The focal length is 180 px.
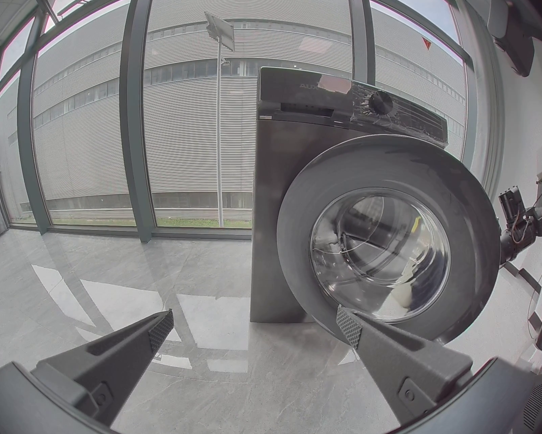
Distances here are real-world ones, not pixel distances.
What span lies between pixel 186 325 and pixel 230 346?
7.98 inches

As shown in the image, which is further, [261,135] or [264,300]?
[264,300]

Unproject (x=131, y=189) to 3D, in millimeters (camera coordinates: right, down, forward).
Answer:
(-906, -188, 936)

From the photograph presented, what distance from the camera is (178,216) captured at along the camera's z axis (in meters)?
1.207

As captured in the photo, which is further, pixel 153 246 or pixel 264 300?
pixel 153 246

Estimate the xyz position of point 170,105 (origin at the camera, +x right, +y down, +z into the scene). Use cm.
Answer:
(-61.8, -72.5, 90.0)

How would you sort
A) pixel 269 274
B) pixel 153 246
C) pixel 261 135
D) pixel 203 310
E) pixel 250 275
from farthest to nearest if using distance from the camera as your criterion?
pixel 153 246 → pixel 250 275 → pixel 203 310 → pixel 269 274 → pixel 261 135

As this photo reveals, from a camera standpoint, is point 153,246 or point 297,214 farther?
point 153,246

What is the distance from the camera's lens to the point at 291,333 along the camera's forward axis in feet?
2.026

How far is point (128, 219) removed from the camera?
1.142 m

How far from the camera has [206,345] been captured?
0.523m

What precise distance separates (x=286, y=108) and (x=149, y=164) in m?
1.114

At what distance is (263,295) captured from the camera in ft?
1.853

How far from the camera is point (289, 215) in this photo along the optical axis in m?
0.414

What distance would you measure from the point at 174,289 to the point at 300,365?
659 millimetres

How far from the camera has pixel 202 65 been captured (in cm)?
82.7

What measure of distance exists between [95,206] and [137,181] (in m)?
0.630

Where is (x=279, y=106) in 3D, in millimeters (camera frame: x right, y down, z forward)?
(22, -237, 345)

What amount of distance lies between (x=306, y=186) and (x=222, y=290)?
67.4cm

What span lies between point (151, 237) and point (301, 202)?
4.089 feet

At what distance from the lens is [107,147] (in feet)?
2.976

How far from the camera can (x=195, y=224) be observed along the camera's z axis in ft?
4.079

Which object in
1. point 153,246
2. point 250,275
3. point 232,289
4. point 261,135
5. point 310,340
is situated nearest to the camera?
point 261,135
